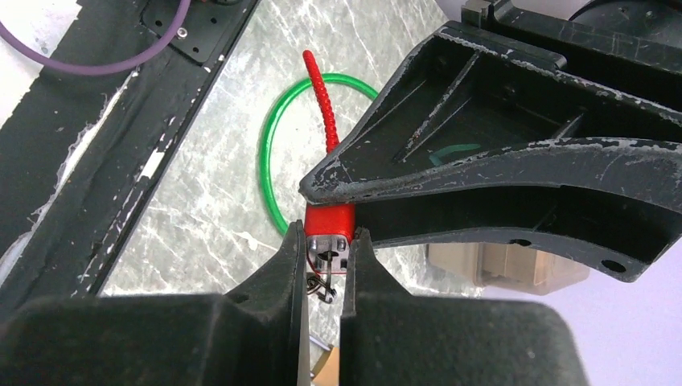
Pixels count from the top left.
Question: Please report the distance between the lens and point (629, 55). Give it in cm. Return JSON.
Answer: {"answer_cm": 10.3}

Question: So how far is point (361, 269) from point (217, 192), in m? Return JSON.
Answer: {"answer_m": 0.348}

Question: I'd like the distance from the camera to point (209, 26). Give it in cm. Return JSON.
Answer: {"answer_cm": 38.0}

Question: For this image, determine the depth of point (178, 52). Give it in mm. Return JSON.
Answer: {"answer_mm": 368}

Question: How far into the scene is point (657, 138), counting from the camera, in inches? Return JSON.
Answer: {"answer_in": 3.7}

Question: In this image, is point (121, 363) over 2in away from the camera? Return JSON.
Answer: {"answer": false}

